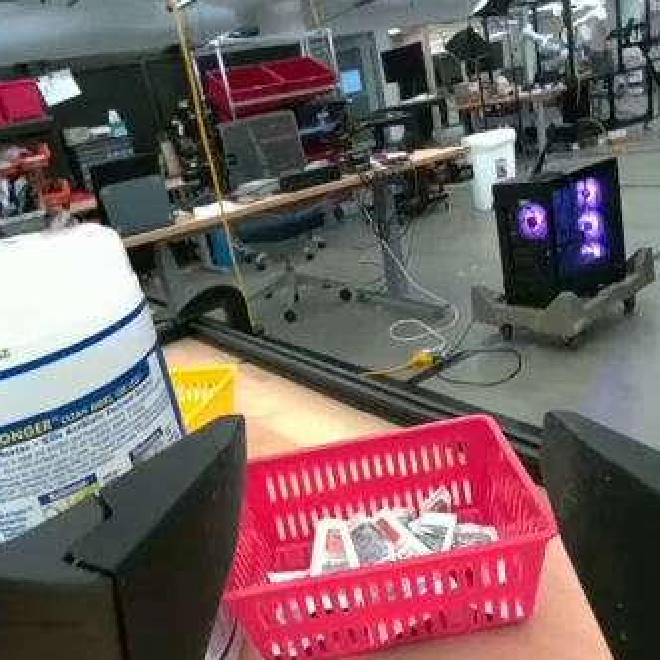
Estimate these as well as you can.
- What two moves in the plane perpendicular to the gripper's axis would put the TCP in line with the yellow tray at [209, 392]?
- 10.1cm left, then 16.4cm down.
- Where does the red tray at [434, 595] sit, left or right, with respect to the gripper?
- Right.
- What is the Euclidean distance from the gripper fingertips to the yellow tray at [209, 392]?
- 39.6cm.
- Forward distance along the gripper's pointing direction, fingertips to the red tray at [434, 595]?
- 12.6cm.
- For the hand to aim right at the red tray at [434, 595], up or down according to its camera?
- Down.
